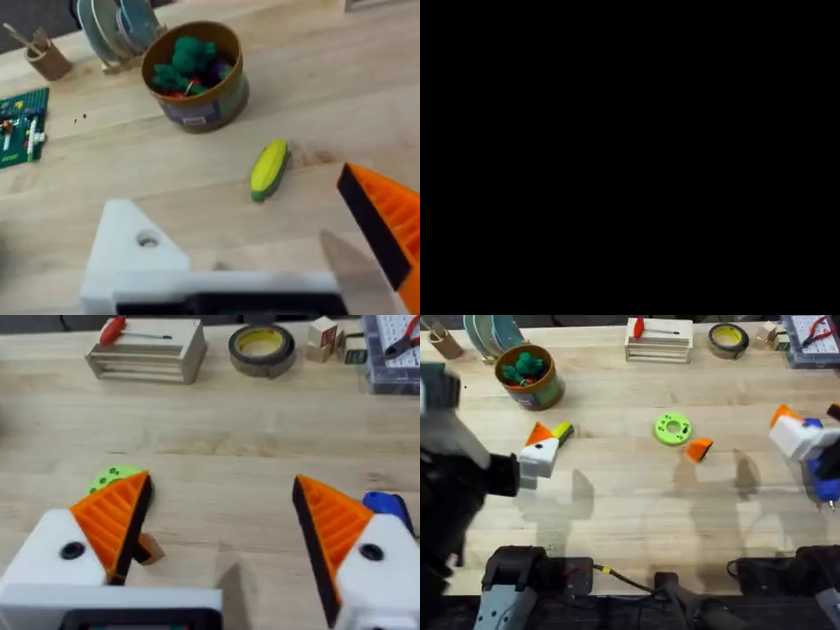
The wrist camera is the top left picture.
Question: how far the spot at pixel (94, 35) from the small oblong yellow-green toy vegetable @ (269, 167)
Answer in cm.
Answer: 34.5 centimeters

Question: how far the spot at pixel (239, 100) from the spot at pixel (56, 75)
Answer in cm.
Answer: 38.4 centimeters

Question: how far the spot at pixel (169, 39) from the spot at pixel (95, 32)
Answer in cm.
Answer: 13.2 centimeters

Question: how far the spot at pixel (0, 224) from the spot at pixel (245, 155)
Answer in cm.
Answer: 40.8 centimeters

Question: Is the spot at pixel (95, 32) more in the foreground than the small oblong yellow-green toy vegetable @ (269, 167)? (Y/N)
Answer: N

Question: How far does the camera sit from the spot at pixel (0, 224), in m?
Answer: 0.496 meters

